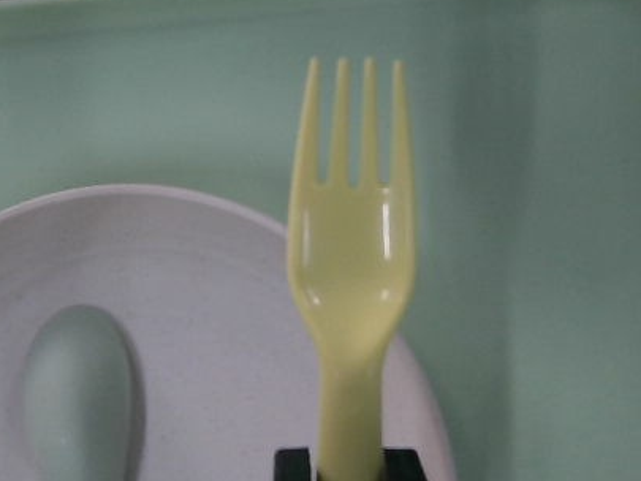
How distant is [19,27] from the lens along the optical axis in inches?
9.49

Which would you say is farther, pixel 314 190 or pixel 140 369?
pixel 140 369

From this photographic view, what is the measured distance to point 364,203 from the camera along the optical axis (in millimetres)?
164

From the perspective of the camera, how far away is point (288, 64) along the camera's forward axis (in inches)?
9.37

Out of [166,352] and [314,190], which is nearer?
[314,190]

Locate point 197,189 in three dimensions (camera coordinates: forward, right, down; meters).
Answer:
(0.241, -0.041, -0.017)

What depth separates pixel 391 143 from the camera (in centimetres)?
17.7

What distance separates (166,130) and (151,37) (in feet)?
0.10

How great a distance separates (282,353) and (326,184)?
86mm

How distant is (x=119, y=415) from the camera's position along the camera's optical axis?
9.08 inches

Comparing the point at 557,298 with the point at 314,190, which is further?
the point at 557,298

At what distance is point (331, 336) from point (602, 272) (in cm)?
12.1

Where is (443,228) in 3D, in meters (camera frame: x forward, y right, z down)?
(0.237, 0.039, -0.004)

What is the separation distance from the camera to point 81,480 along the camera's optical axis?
239mm

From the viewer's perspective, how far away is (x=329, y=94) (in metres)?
0.23

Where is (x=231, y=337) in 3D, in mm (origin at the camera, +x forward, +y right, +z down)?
(236, -29, 31)

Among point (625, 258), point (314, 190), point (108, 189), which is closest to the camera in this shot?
point (314, 190)

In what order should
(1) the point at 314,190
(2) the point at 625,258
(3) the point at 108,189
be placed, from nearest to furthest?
(1) the point at 314,190
(3) the point at 108,189
(2) the point at 625,258

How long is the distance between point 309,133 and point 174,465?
13.0 cm

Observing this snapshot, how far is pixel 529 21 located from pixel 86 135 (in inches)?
5.84

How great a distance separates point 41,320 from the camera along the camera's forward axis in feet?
0.78

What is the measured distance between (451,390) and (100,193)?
126 mm

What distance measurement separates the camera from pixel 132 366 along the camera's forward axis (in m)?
0.23
